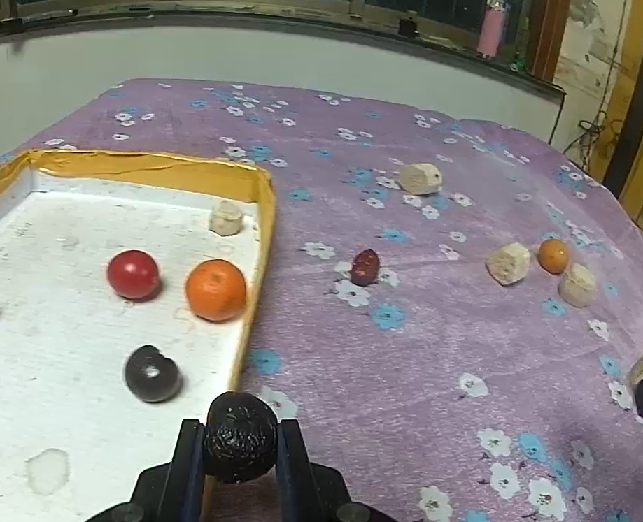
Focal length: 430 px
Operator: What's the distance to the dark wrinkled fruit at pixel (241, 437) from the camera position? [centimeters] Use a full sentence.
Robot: Relative to the camera, the dark wrinkled fruit at pixel (241, 437) sits at a depth of 10.3 centimeters.
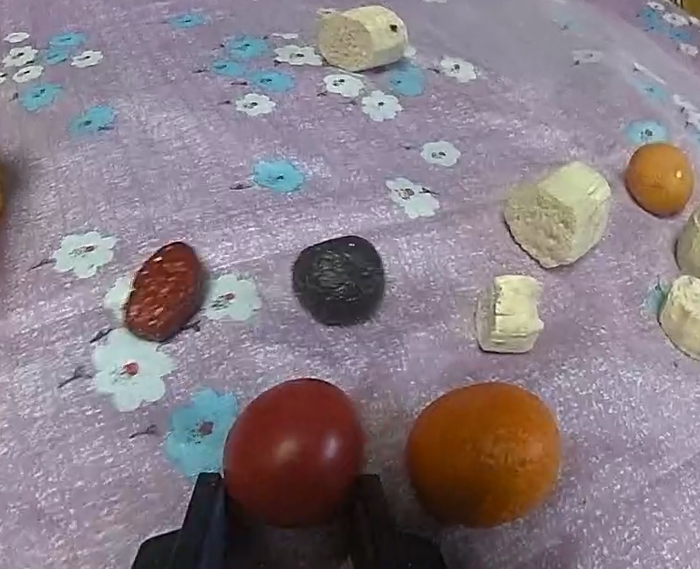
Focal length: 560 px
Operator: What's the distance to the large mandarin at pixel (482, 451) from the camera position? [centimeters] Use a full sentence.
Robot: Relative to the camera, the large mandarin at pixel (482, 451) sits at a depth of 10.7 centimeters.
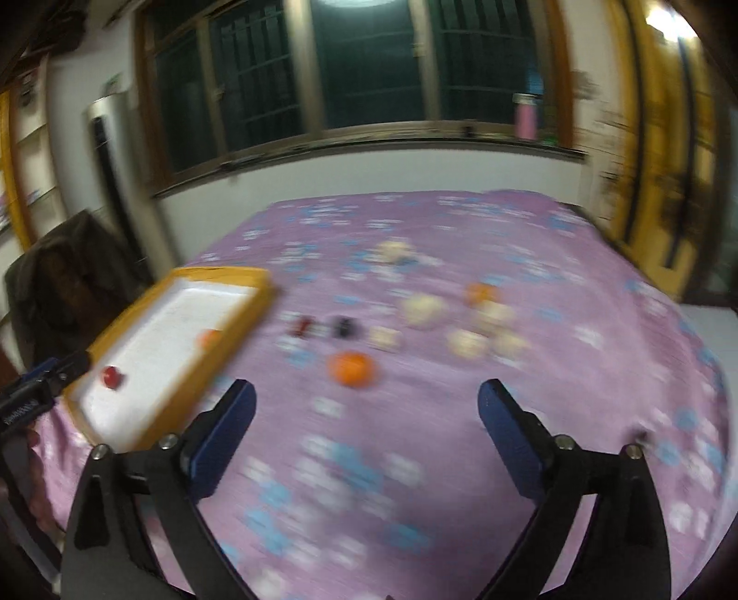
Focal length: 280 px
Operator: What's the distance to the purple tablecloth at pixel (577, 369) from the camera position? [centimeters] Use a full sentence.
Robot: Relative to the camera, the purple tablecloth at pixel (577, 369) sits at a depth of 20.9 centimeters.
